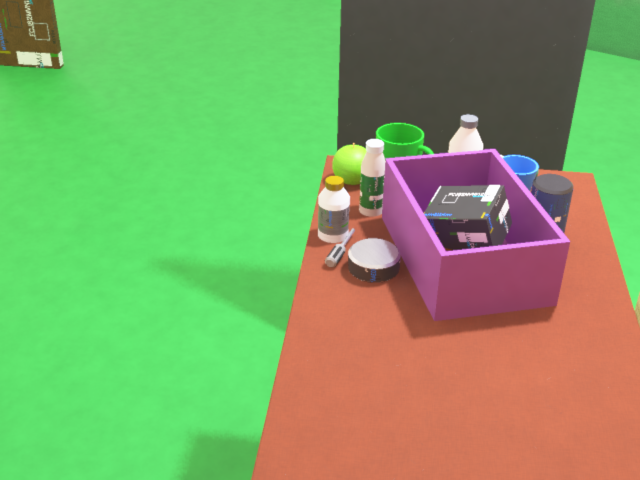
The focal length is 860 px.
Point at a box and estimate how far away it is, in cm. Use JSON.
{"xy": [469, 216], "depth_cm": 131.9}
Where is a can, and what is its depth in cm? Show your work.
Location: (374, 260)
Opposite edges: (348, 260), (399, 260)
Size in the image = 399 − 348 = 51 px
Actual size ≈ 8.2 cm
Distance from the camera = focal length × actual size ÷ size in the image = 860 × 8.2 ÷ 51 = 138.3 cm
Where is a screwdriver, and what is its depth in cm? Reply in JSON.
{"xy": [337, 252], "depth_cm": 141.8}
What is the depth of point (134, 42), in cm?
453.5
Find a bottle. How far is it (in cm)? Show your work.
Location: (372, 179)
Opposite edges: (370, 215), (374, 139)
Size in the image = √((374 − 370)² + (215 − 139)²) = 76 px
Actual size ≈ 14.0 cm
Distance from the camera = focal length × actual size ÷ size in the image = 860 × 14.0 ÷ 76 = 158.4 cm
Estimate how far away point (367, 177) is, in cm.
151.1
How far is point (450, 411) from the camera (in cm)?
114.7
